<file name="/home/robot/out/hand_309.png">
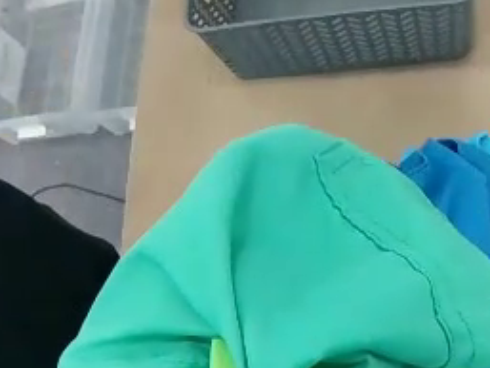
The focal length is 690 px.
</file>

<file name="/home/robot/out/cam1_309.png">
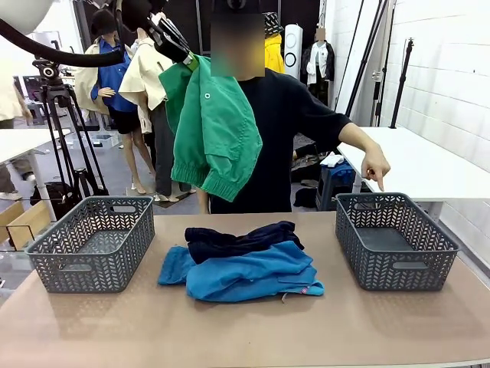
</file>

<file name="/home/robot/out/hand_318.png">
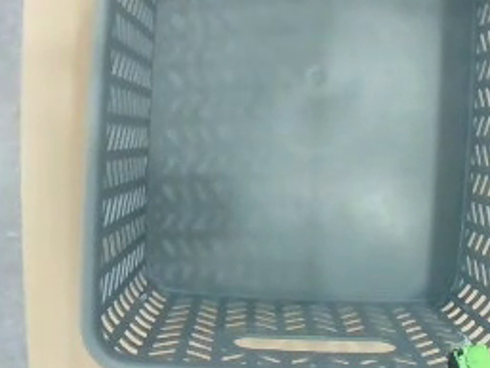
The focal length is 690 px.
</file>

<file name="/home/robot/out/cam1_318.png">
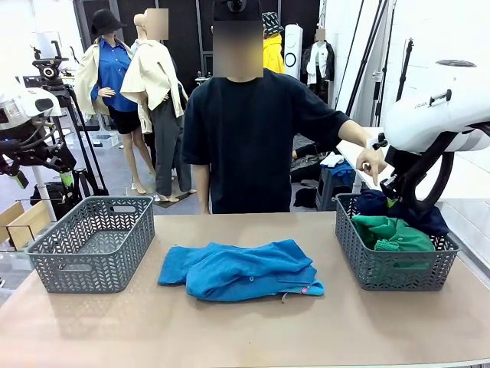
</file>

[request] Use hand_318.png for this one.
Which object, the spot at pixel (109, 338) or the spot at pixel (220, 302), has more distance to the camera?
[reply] the spot at pixel (220, 302)
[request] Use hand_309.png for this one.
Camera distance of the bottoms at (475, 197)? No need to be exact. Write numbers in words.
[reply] twenty-four inches
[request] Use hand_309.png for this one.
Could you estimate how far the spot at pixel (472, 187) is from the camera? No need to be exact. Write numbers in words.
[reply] twenty-four inches
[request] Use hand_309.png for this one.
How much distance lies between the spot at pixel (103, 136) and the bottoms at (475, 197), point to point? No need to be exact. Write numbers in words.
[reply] fifty-nine inches
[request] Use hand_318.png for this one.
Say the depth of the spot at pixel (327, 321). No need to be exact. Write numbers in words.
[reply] fifteen inches
